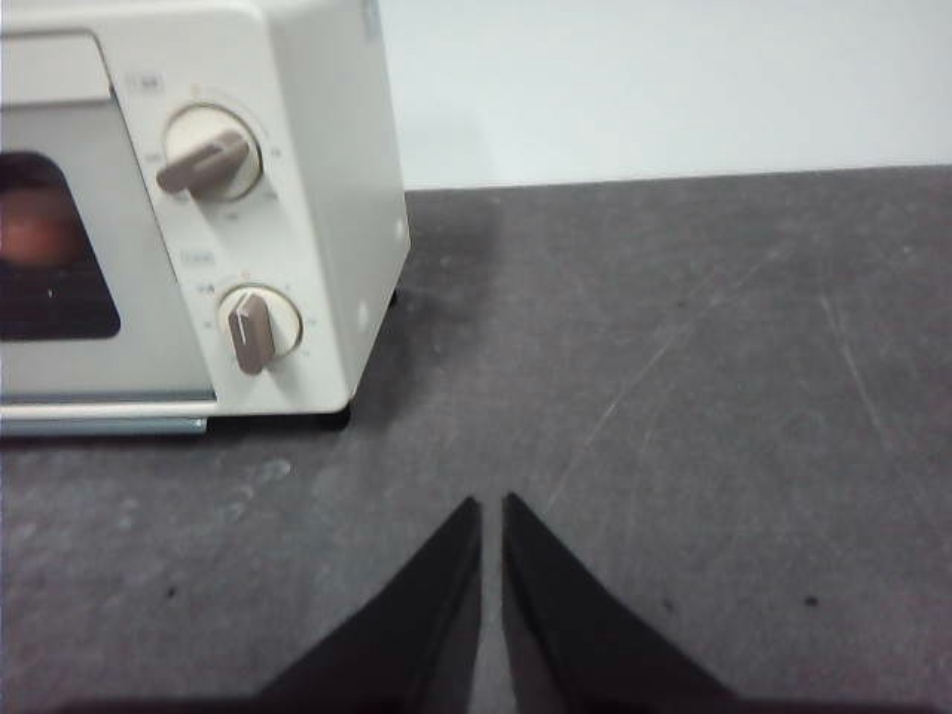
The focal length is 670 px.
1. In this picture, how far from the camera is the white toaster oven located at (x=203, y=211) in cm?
27.2 cm
